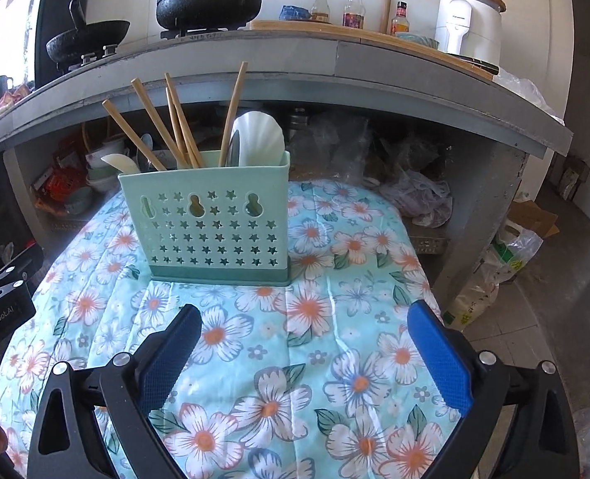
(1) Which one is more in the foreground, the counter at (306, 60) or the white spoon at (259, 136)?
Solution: white spoon
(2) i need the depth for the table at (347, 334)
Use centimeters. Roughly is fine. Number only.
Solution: 25
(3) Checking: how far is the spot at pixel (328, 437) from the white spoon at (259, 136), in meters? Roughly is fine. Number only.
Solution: 0.29
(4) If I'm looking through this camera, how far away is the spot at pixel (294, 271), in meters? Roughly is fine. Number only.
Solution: 0.31
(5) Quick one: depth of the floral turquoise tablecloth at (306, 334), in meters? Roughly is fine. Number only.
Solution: 0.24
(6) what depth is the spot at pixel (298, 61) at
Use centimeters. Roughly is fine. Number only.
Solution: 29
